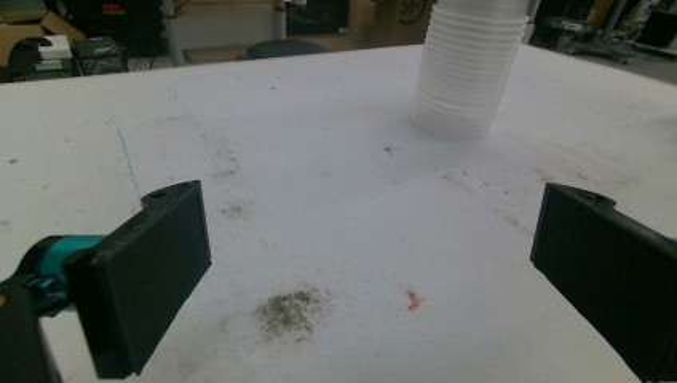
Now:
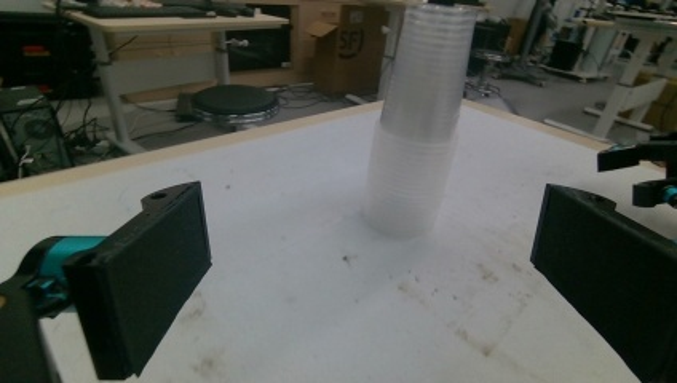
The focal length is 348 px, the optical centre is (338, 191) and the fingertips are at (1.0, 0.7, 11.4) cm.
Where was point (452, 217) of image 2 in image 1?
[510, 130]
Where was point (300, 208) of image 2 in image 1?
[344, 108]
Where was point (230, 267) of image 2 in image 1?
[269, 145]
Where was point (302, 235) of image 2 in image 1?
[344, 127]
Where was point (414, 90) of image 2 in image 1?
out of view
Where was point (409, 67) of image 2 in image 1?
out of view
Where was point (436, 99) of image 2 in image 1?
out of view
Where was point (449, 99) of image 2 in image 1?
out of view
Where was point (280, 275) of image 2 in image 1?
[317, 154]
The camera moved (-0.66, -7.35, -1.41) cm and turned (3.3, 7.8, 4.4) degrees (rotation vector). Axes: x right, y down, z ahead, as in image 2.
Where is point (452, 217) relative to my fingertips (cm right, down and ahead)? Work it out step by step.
In image 1: (510, 130)
Lens distortion: small
Corrected for the turn = (510, 130) rotated by (-3.3, -7.8, -4.4) degrees = (449, 143)
Disparity in y = 143 - 217 = -74 px
Pixels from centre = 143 - 191 = -48 px
Depth = (focal length * move down - pixels from centre * move ahead) / disparity = (348 * (-7.35) - (-48) * (-1.41)) / (-74) = (-2557.8 - 67.68) / (-74) = -2625.48 / (-74) = 35.5 cm
Right of the camera = (x - centre x) * depth / focal length = (452 - 338) * 35.5 / 348 = 11.6 cm
Down from the camera = (y - centre y) * depth / focal length = (217 - 191) * 35.5 / 348 = 2.7 cm
Offset = (right, down, depth) - fingertips = (11.6, 2.7, 35.5) - (1.0, 0.7, 11.4) = (10.6, 2.0, 24.1) cm
Between the fingers? no
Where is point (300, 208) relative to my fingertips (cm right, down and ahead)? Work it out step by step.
In image 1: (344, 108)
Lens distortion: small
Corrected for the turn = (344, 108) rotated by (-3.3, -7.8, -4.4) degrees = (291, 130)
Disparity in y = 130 - 208 = -78 px
Pixels from centre = 130 - 191 = -61 px
Depth = (focal length * move down - pixels from centre * move ahead) / disparity = (348 * (-7.35) - (-61) * (-1.41)) / (-78) = (-2557.8 - 86.01) / (-78) = -2643.81 / (-78) = 33.9 cm
Right of the camera = (x - centre x) * depth / focal length = (300 - 338) * 33.9 / 348 = -3.7 cm
Down from the camera = (y - centre y) * depth / focal length = (208 - 191) * 33.9 / 348 = 1.7 cm
Offset = (right, down, depth) - fingertips = (-3.7, 1.7, 33.9) - (1.0, 0.7, 11.4) = (-4.7, 1.0, 22.5) cm
Between the fingers? no
